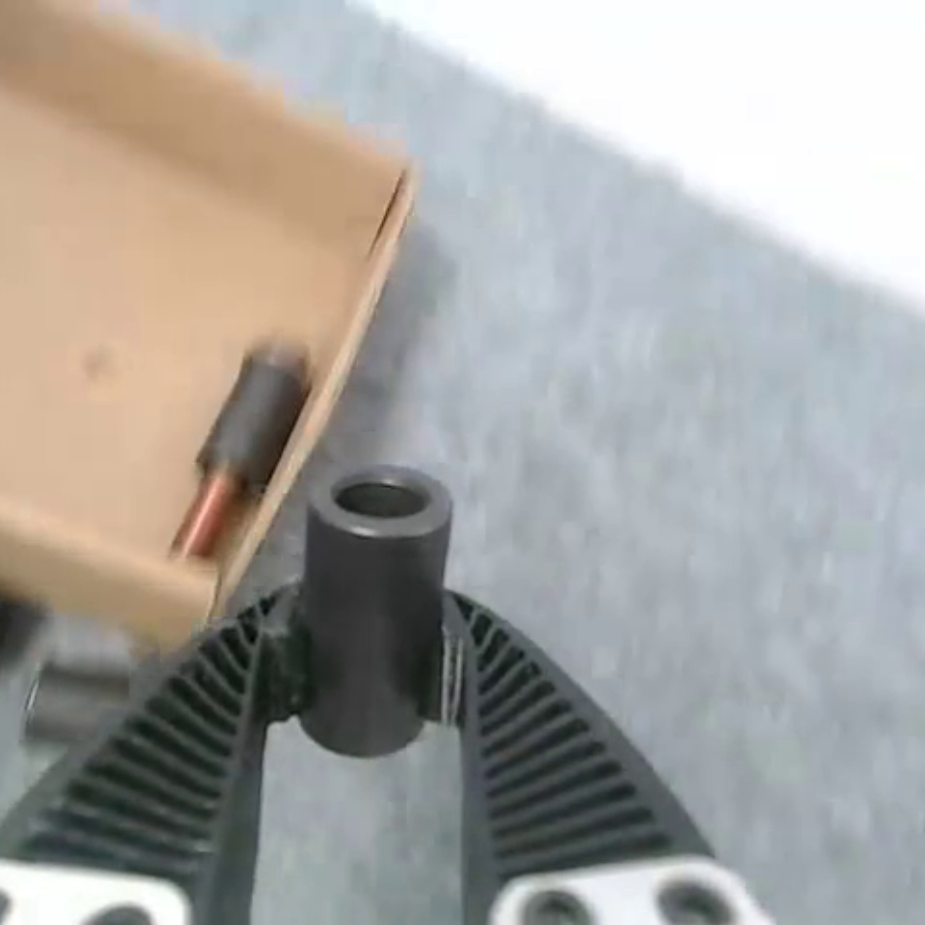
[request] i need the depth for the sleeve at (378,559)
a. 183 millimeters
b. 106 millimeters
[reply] b
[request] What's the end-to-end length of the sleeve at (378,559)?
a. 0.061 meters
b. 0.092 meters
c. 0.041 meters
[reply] c
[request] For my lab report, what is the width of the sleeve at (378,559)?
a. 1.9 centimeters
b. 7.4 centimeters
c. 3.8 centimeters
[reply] a
